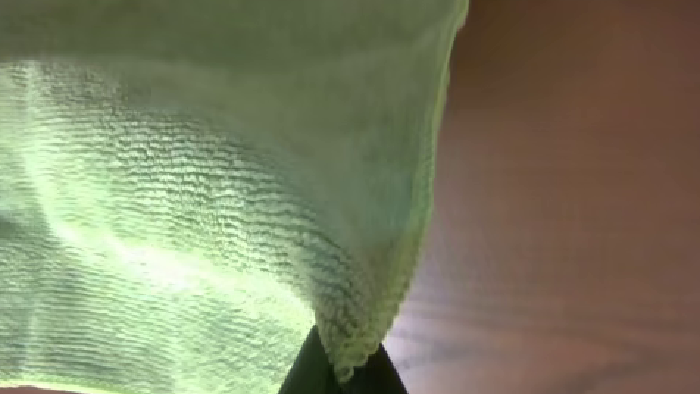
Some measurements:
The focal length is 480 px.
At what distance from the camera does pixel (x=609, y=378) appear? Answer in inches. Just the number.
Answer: 9.7
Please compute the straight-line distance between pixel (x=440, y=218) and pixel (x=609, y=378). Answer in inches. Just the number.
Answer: 4.7
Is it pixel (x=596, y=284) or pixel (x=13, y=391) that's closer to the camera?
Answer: pixel (x=596, y=284)
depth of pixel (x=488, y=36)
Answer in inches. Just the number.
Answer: 8.0
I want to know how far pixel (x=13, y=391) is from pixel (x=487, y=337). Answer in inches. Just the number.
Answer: 12.7
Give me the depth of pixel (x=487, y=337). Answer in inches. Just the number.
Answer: 9.8
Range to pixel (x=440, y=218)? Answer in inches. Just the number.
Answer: 9.2
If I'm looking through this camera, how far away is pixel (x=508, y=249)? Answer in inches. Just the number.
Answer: 9.1
